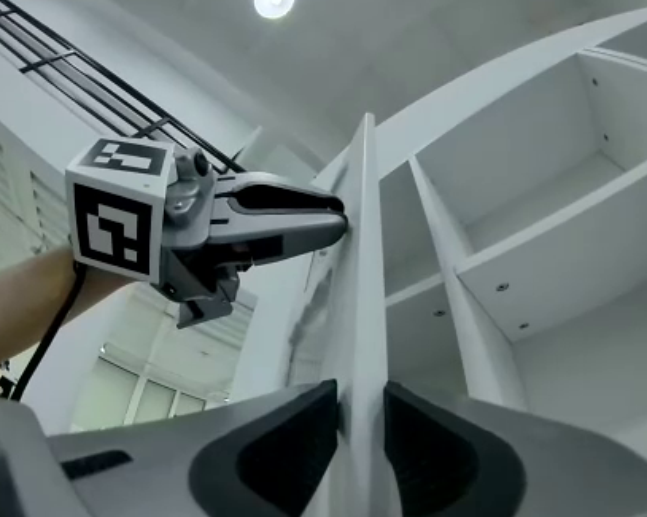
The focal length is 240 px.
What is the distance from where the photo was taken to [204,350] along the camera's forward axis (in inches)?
136.92

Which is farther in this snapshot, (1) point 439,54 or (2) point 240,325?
(1) point 439,54

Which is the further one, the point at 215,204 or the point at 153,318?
the point at 153,318

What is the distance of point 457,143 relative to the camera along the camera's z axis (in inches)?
16.01

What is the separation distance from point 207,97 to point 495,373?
14.825ft

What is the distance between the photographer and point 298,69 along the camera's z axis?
3.479m

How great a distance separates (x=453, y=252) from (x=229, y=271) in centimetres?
24.1

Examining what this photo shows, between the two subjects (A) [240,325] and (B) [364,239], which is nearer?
(B) [364,239]

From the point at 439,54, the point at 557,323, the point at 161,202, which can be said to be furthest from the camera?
the point at 439,54

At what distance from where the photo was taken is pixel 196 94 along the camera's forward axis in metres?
3.134

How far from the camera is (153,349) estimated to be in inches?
145.53

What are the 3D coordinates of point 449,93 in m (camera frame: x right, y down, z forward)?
(0.720, -1.009, 1.167)

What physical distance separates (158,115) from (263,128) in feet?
5.892

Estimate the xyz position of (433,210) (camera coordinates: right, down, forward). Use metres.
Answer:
(0.148, -0.067, 0.305)

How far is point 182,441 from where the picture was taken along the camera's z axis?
55 millimetres

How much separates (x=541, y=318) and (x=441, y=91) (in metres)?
1.628

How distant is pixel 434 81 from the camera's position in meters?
3.605

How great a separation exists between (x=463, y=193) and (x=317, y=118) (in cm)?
447.8

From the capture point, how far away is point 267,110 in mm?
3566

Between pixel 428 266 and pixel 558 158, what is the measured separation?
40.3 centimetres

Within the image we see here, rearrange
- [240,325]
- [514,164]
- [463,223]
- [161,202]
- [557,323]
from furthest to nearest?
[240,325] → [463,223] → [514,164] → [557,323] → [161,202]

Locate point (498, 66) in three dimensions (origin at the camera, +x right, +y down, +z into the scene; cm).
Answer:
(90.3, -107.1, 90.0)

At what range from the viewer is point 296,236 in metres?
0.178
